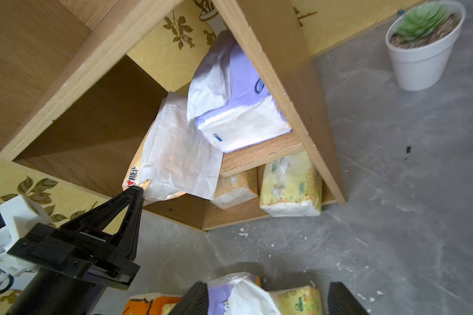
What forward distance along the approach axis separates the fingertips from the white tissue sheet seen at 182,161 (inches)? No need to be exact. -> 6 in
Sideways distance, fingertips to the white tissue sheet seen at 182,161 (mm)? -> Left: 99 mm
